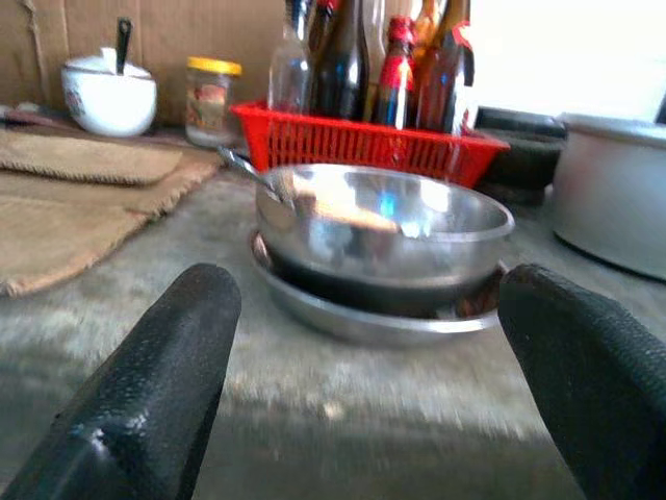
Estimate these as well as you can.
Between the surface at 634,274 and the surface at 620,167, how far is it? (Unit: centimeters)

I get 9.7 centimeters.

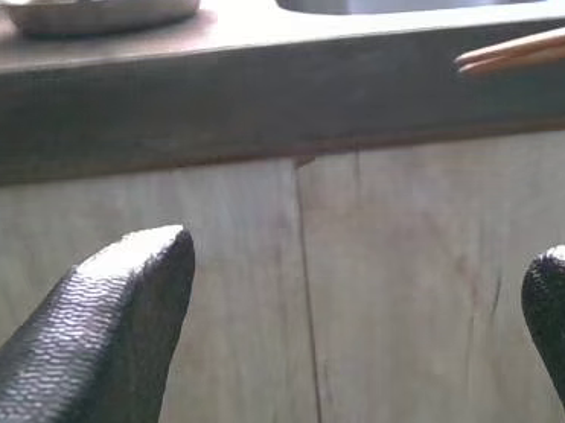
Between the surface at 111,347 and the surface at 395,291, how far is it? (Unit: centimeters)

I get 48.8 centimeters.

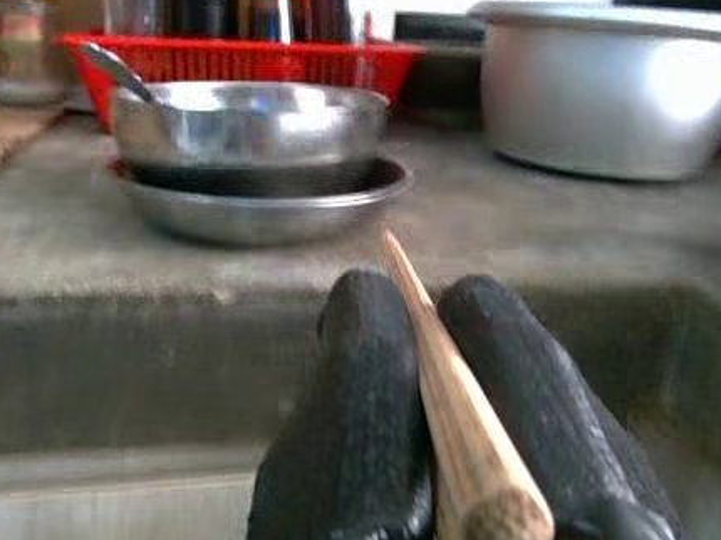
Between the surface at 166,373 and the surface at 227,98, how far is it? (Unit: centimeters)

I get 19.7 centimeters.

